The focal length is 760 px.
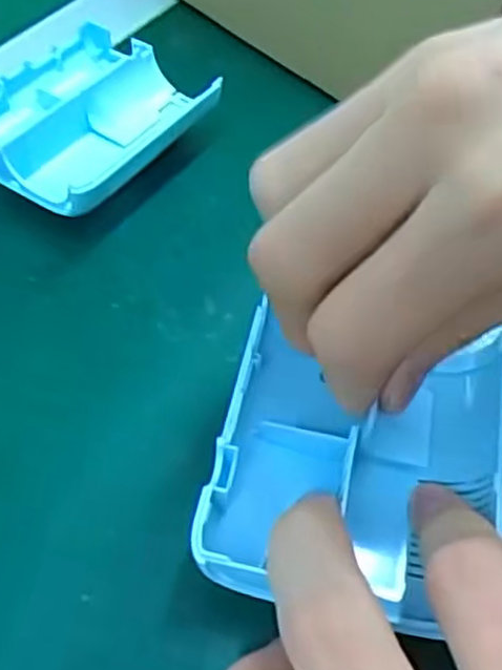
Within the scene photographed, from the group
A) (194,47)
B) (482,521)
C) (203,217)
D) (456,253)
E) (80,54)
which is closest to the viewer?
(456,253)

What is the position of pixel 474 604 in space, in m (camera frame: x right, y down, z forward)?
(0.041, 0.050, 0.143)

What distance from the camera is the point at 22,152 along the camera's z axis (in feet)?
0.844

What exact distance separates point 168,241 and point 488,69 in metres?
0.142

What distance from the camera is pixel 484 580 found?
0.475 ft

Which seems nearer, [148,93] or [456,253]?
[456,253]

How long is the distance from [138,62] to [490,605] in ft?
0.745

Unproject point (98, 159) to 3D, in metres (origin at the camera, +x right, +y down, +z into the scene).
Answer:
(-0.056, -0.064, 0.275)

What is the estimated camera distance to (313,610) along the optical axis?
143 mm

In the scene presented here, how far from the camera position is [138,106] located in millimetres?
285

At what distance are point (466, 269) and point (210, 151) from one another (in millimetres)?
167

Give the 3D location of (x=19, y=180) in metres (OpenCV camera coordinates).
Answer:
(-0.079, -0.053, 0.257)

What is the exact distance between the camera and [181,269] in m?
0.256

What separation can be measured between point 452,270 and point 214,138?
0.562 feet

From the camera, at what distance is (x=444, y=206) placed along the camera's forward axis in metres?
0.144

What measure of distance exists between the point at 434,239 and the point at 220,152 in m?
0.162

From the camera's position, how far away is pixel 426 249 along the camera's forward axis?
0.147 metres

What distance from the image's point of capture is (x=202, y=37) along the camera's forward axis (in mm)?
346

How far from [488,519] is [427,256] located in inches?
2.80

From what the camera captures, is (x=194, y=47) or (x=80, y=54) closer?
(x=80, y=54)

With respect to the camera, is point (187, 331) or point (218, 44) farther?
point (218, 44)

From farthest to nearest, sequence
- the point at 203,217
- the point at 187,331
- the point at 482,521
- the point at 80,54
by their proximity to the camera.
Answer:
the point at 80,54 → the point at 203,217 → the point at 187,331 → the point at 482,521

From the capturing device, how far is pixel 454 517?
0.598 feet
